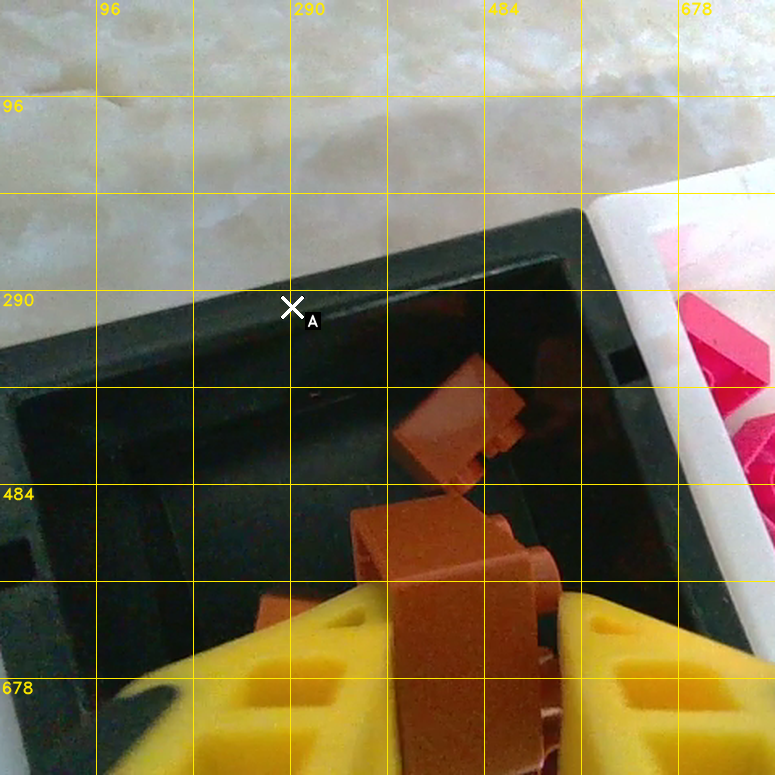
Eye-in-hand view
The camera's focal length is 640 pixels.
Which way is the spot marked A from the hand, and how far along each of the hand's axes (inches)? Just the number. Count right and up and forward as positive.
(-1.3, 1.4, 1.6)
